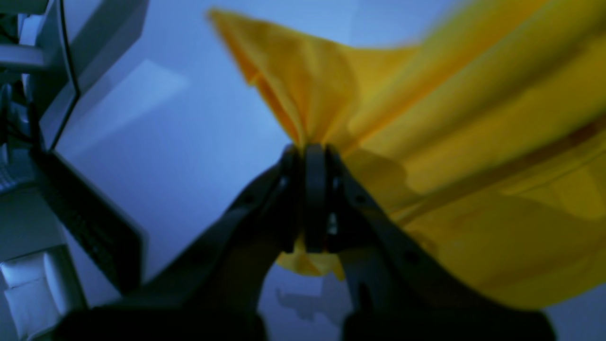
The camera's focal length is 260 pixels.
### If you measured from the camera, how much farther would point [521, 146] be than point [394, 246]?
0.057 meters

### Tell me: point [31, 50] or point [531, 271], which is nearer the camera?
Point [531, 271]

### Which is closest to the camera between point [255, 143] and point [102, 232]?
Point [255, 143]

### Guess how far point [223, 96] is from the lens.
0.254 meters

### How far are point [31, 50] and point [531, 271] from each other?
0.834 meters

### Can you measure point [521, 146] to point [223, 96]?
0.237 meters

